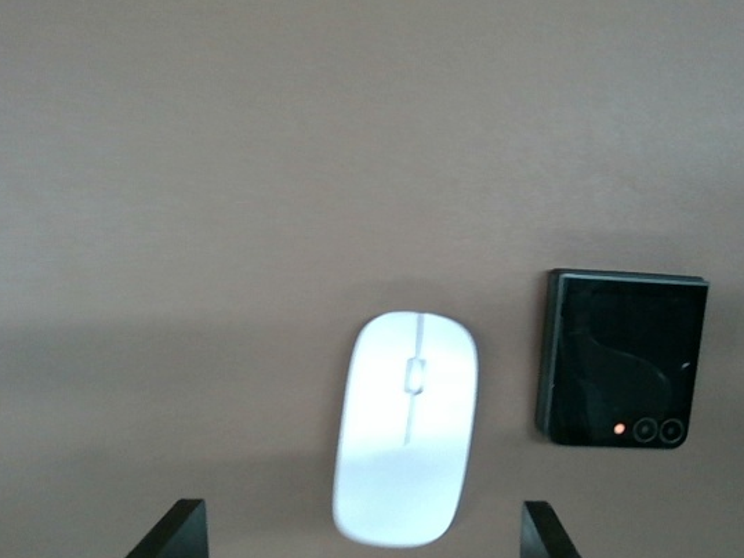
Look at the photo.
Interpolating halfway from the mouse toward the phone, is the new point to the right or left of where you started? right
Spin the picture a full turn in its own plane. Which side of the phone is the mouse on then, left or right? left
